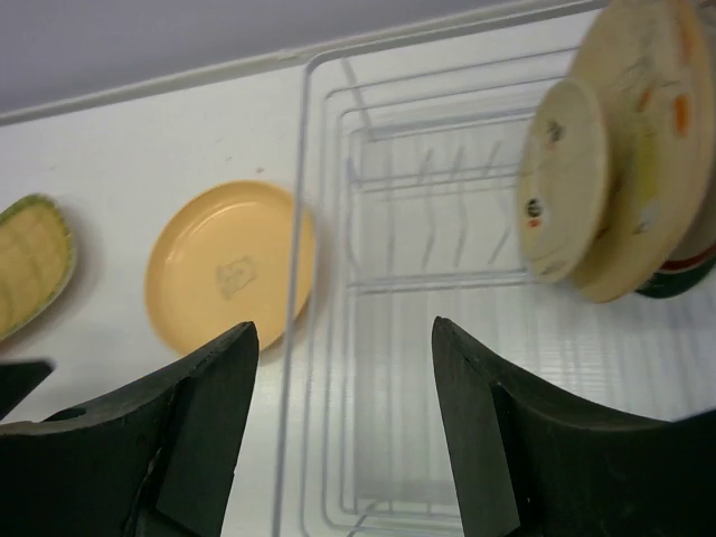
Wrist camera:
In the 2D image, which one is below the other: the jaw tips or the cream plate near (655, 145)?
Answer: the jaw tips
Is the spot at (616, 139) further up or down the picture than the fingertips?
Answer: up
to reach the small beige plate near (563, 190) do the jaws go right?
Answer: yes
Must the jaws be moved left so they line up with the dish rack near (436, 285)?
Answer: no
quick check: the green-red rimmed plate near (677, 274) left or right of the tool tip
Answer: right
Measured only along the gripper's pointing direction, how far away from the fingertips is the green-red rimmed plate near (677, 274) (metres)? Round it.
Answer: 0.08
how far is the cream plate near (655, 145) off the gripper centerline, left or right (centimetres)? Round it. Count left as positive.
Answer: -19
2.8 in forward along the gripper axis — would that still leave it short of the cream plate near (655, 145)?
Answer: yes
